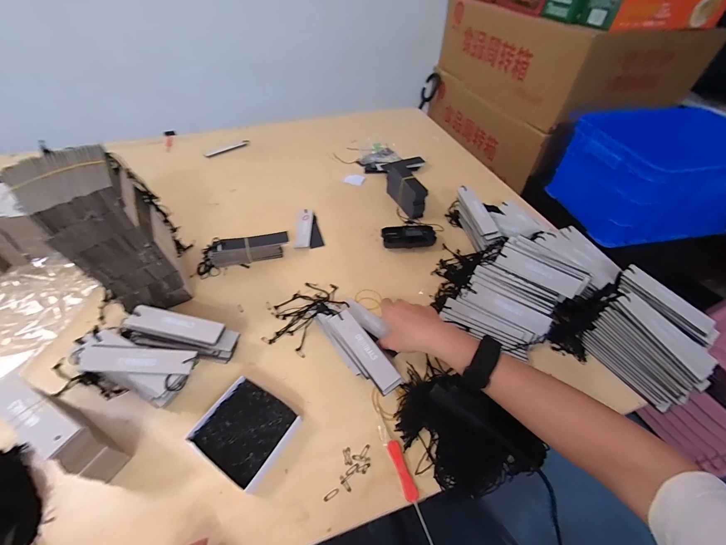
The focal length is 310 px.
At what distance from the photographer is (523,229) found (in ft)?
2.04

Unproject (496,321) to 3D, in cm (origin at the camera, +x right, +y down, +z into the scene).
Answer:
(21.2, 7.8, 49.0)

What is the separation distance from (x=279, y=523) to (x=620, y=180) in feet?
3.10

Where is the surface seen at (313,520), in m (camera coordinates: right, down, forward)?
(-0.056, 0.278, 0.346)

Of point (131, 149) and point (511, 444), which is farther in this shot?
point (131, 149)

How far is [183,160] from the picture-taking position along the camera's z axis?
83.7 centimetres

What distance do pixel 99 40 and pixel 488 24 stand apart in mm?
2257

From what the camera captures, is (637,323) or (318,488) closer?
(318,488)

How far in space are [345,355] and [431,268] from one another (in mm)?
245

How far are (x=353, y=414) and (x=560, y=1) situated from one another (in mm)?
1293

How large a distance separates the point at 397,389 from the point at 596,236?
35.54 inches

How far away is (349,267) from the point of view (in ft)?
1.97

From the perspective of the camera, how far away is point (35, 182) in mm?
374

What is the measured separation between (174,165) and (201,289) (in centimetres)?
43.9

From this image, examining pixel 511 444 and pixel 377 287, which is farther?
pixel 377 287

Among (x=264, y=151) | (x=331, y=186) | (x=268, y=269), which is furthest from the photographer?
(x=264, y=151)

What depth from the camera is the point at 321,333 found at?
0.50 metres

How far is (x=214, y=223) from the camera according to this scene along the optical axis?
0.68 m

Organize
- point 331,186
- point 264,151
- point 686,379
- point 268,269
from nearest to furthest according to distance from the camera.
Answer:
point 686,379, point 268,269, point 331,186, point 264,151

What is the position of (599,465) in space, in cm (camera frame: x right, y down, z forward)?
(21.9, 17.9, 28.6)

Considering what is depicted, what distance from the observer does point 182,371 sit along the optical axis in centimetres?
39.7

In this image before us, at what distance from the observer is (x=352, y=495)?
363 mm

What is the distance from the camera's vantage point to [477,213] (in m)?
0.61
